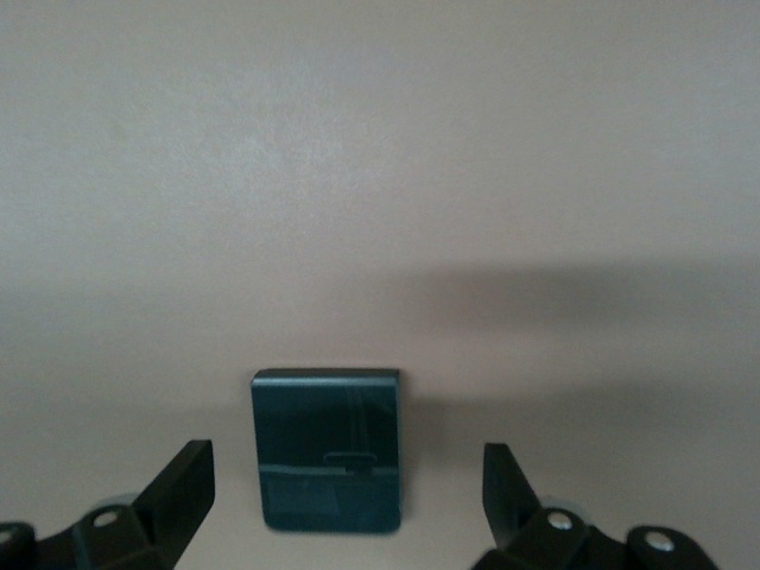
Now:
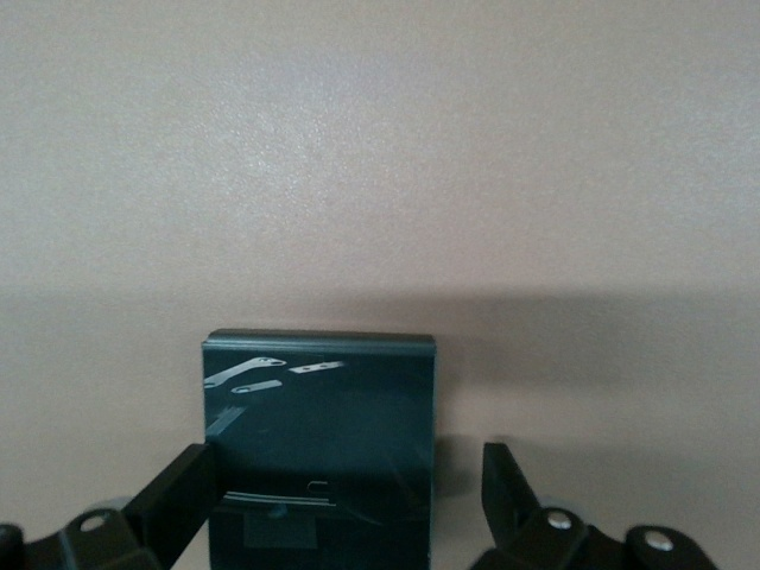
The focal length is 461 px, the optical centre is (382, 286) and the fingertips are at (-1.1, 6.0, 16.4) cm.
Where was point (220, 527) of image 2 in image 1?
[263, 489]
